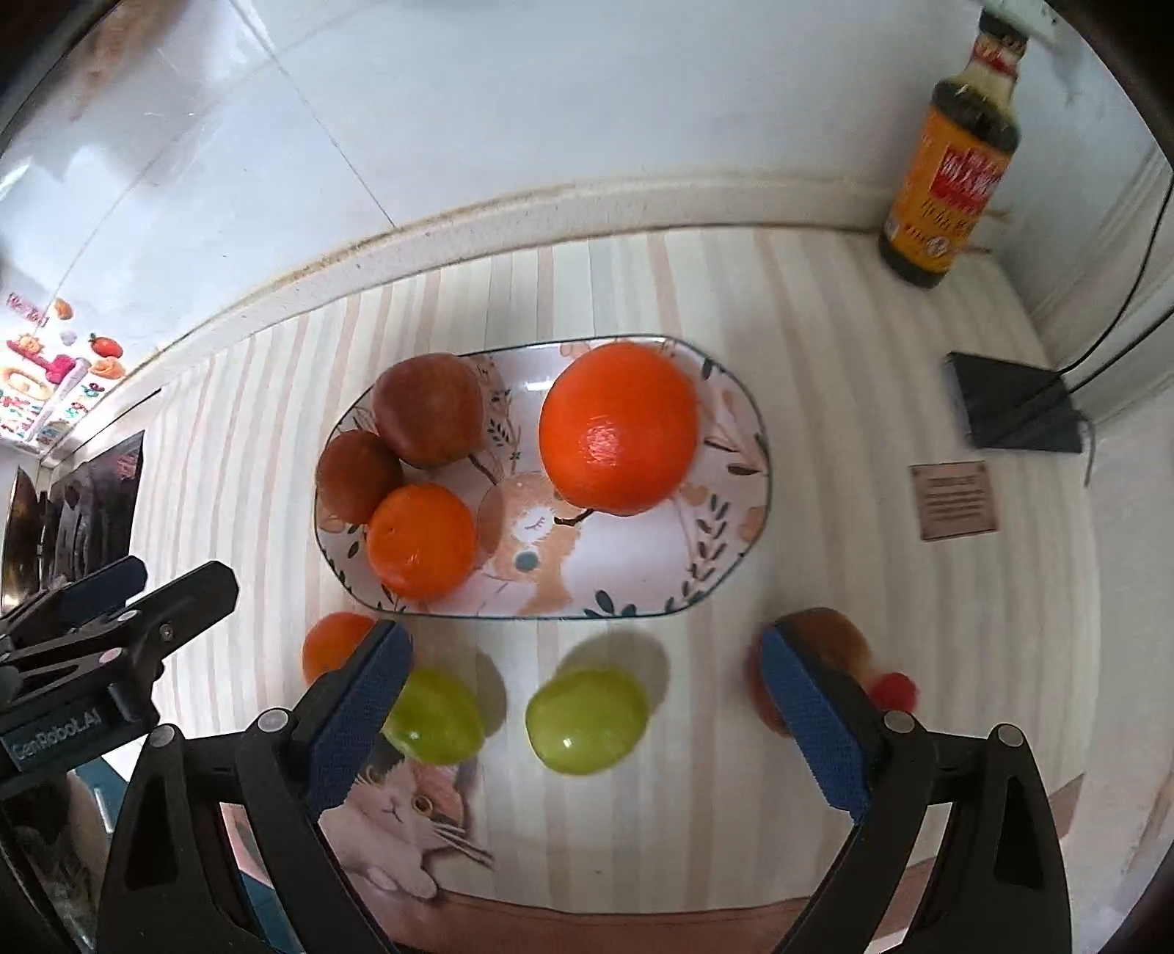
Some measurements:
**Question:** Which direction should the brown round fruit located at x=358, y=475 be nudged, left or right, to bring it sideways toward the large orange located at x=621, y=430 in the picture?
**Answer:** right

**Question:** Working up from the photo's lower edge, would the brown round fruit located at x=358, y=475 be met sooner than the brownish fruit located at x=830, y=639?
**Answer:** no

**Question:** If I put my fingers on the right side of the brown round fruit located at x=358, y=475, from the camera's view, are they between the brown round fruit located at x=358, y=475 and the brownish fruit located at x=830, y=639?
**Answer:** yes

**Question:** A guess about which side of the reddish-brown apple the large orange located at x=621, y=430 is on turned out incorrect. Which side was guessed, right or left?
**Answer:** left

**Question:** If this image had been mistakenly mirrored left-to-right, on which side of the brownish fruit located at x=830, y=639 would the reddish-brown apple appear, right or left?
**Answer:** right

